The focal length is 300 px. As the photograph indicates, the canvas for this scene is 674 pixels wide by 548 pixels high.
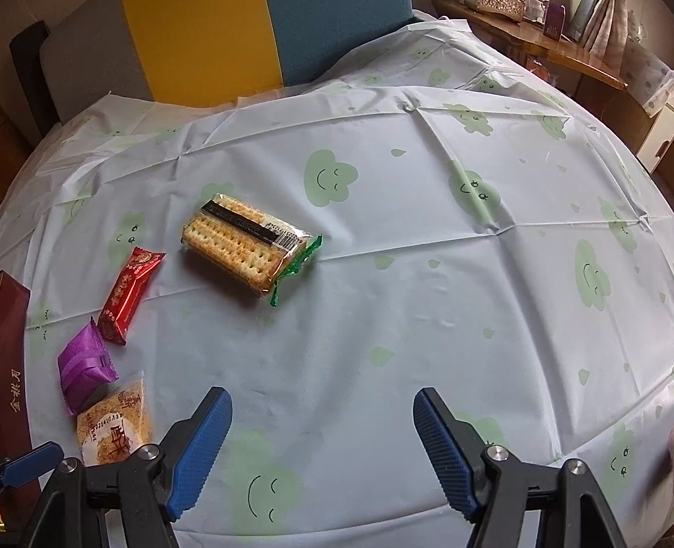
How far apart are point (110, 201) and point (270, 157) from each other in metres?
0.186

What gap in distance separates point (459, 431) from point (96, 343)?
228 millimetres

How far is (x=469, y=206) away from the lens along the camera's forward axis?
222mm

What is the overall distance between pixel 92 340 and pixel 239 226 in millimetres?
139

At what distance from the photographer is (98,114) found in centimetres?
49.9

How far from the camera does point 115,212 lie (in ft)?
0.819

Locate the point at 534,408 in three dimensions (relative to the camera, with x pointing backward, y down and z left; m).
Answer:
(-0.144, 0.078, -0.123)

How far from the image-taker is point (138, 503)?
46 mm

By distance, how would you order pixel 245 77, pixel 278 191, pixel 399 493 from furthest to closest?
1. pixel 245 77
2. pixel 278 191
3. pixel 399 493

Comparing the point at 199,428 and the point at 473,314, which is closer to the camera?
the point at 199,428

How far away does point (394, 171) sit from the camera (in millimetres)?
244

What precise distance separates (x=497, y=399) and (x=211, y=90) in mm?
894

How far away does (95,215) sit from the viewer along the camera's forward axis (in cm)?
25.2

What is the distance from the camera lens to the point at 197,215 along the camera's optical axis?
213 millimetres

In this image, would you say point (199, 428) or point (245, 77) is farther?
point (245, 77)

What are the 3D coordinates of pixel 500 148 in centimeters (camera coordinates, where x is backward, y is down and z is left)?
(-25.8, -13.1, -16.5)

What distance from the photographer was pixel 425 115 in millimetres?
283

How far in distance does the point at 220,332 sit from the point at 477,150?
274mm

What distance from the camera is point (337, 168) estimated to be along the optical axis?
0.249 meters

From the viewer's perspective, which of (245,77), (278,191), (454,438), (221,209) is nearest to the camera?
(454,438)

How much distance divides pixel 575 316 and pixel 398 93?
29.6 centimetres

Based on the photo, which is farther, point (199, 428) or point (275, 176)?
point (275, 176)

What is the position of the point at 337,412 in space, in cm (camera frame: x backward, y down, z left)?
(-15.5, 7.6, -0.1)
